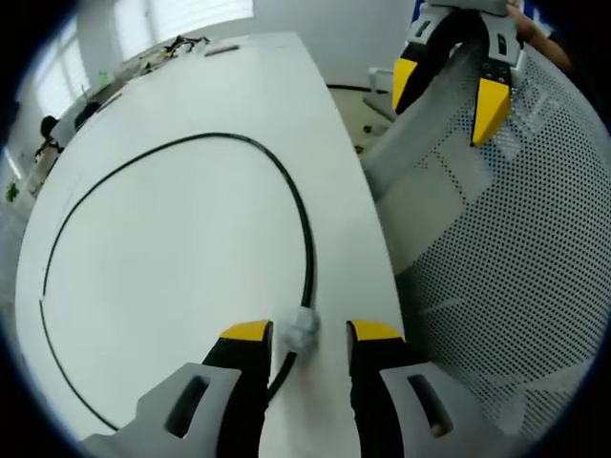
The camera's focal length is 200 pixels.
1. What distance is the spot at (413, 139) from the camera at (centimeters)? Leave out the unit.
16.0
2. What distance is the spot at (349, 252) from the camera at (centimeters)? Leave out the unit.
16.1
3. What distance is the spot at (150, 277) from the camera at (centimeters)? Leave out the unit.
13.8
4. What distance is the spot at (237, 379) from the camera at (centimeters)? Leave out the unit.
5.2
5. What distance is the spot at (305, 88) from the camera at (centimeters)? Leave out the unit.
31.1
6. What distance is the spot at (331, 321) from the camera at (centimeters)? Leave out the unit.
13.5
